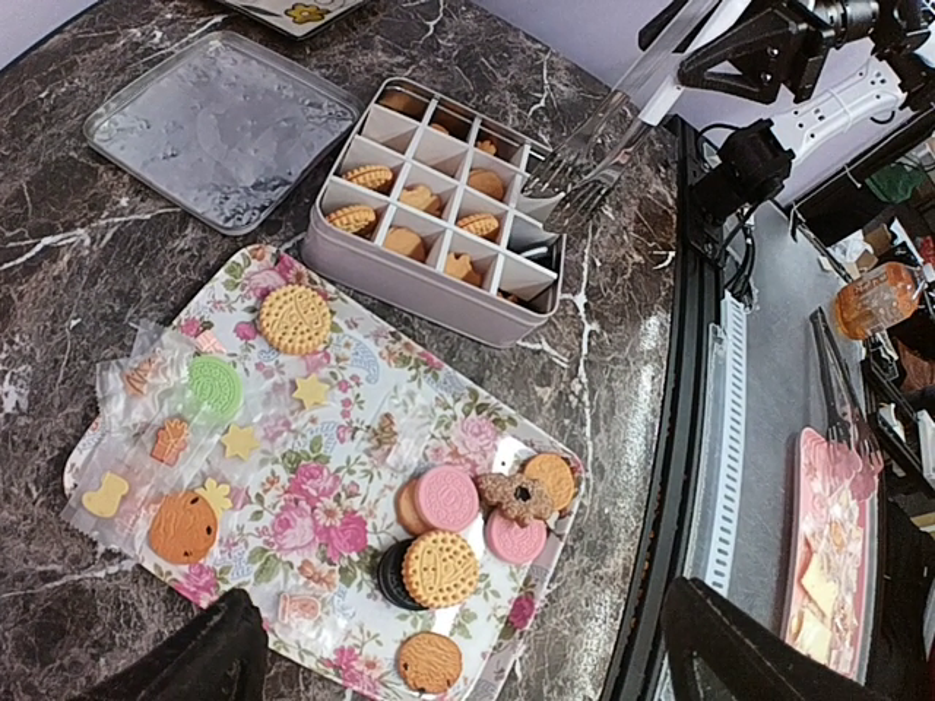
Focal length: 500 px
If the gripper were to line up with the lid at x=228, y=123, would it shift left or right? left
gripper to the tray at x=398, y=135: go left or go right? left
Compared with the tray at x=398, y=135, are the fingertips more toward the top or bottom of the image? bottom
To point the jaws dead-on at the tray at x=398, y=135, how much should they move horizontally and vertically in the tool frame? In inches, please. left by 2.0 / up by 3.7
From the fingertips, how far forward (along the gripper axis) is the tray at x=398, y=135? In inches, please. 14.0
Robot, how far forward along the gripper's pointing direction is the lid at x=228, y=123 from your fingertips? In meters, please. 0.341
